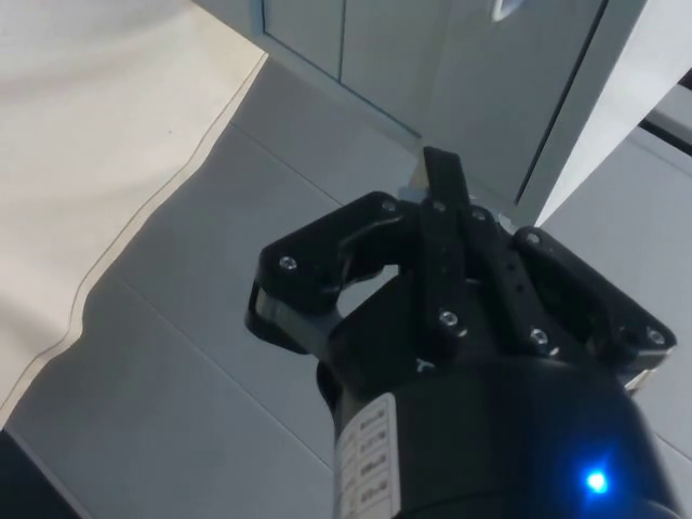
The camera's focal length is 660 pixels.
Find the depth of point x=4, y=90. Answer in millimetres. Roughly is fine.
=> ~469mm
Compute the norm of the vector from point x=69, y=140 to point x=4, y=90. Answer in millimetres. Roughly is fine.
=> ~76mm
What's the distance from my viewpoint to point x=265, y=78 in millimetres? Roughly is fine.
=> ~1382mm
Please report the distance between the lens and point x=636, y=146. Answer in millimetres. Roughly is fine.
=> ~1156mm
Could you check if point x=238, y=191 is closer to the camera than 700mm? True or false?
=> False
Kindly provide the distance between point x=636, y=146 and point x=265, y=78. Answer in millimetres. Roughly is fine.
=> ~736mm
